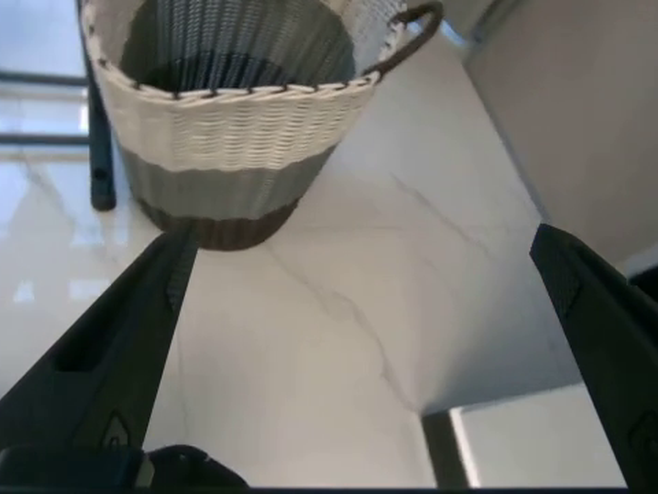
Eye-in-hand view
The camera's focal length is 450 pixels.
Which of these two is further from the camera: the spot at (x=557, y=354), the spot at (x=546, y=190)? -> spot at (x=546, y=190)
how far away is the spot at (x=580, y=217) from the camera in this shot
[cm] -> 114.8
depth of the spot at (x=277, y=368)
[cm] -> 78.7
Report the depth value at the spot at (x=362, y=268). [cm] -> 94.5
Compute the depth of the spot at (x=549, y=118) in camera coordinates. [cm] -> 121.4
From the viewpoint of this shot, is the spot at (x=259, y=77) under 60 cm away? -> No
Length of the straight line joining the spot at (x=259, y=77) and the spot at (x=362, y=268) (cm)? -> 45.7
